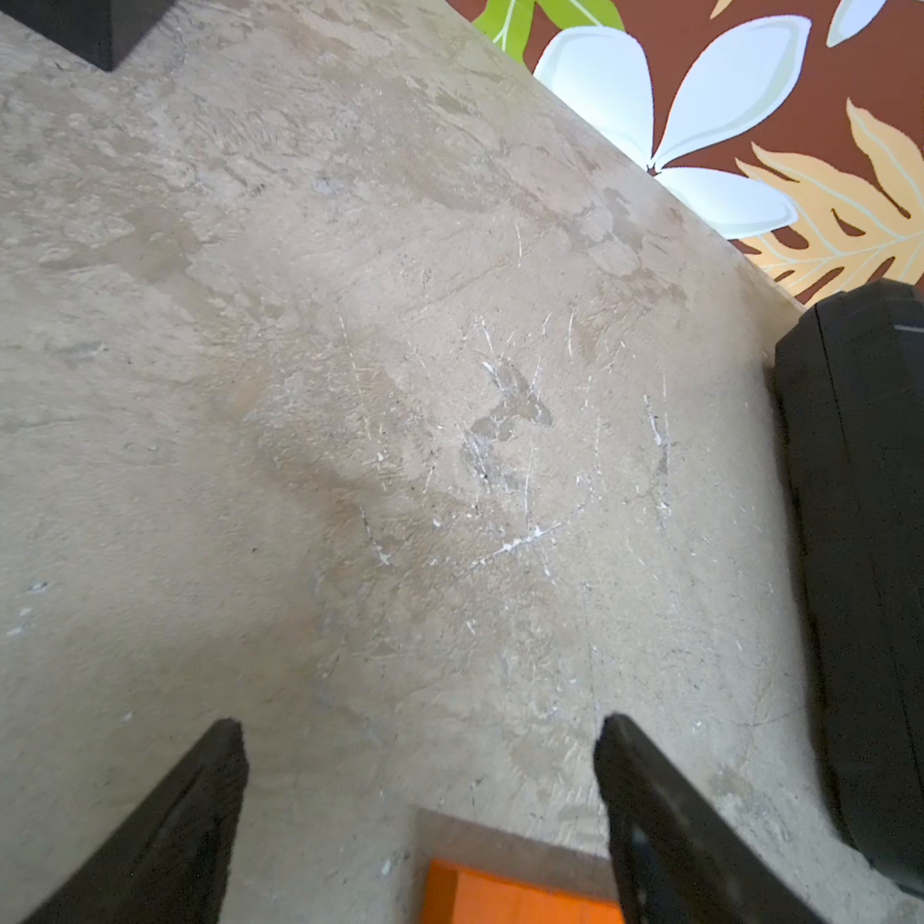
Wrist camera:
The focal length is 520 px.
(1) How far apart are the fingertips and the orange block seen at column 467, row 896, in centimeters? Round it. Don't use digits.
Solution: five centimetres
